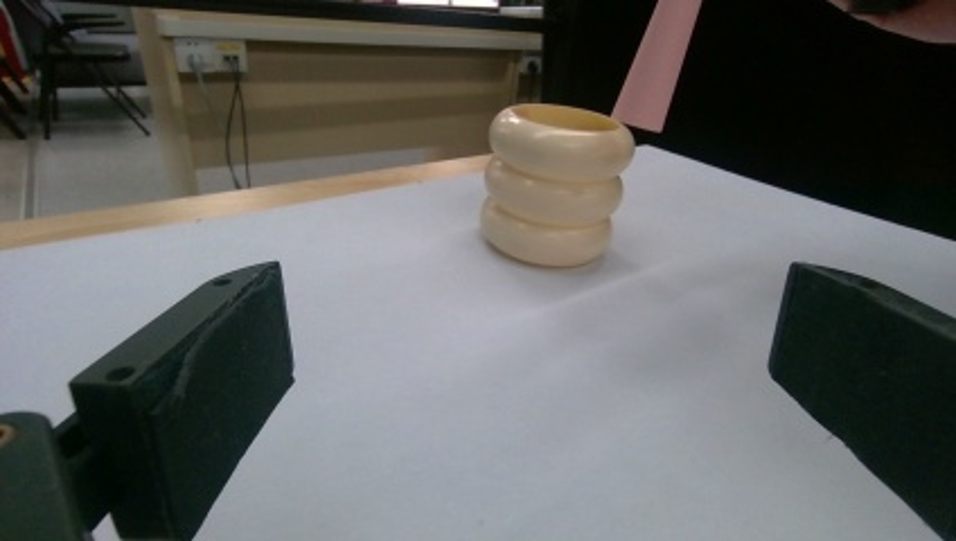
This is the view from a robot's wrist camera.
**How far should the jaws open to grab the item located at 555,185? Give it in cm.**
9.5 centimetres.

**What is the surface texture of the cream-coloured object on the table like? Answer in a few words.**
Smooth and glossy, with rounded ridges

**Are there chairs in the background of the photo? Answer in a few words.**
Yes, at the upper left

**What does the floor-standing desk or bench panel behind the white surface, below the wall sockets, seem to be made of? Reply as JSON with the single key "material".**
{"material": "wood"}

